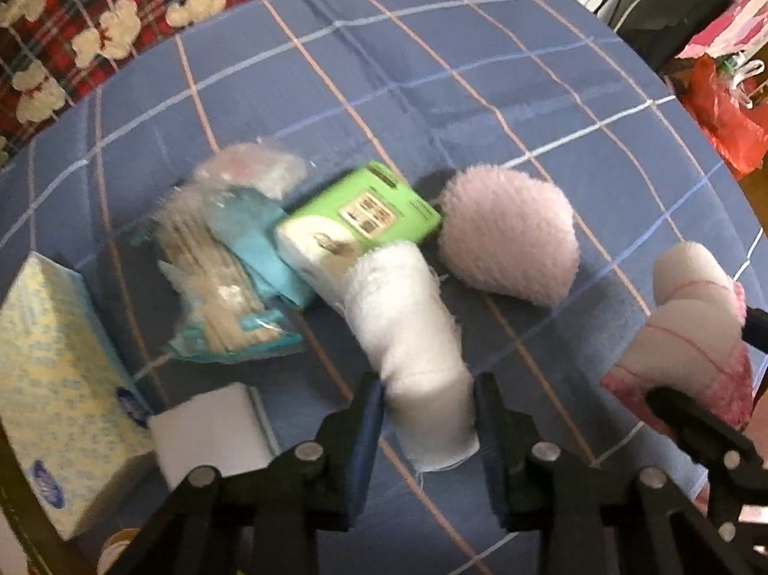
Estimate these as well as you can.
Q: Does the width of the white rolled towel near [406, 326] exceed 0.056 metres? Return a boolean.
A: False
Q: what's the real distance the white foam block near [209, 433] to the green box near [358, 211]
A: 0.123 metres
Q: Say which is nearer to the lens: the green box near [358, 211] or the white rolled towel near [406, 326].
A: The white rolled towel
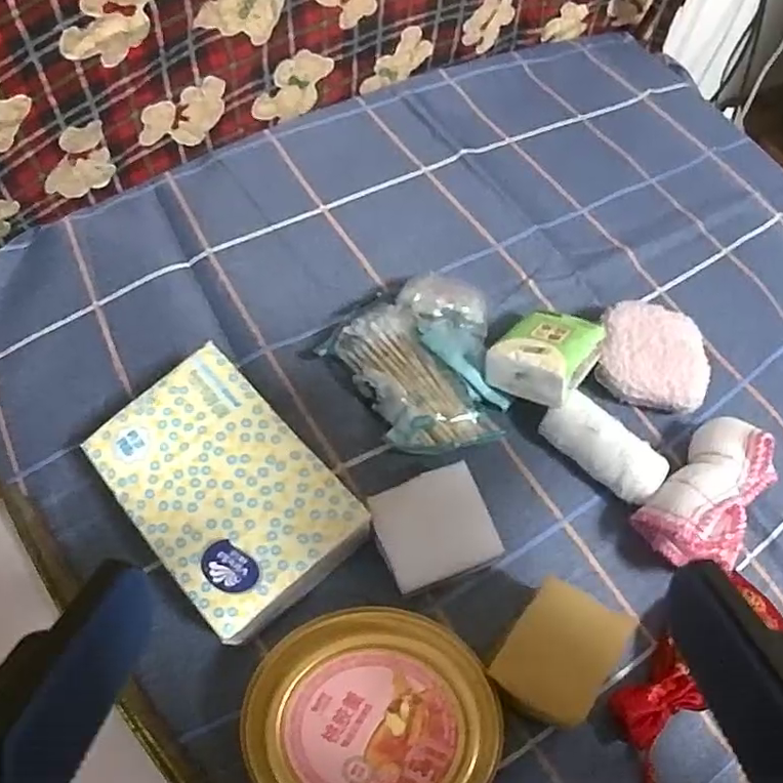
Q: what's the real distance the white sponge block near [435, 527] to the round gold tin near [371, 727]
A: 0.109 metres
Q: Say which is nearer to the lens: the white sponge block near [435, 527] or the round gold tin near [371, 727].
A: The round gold tin
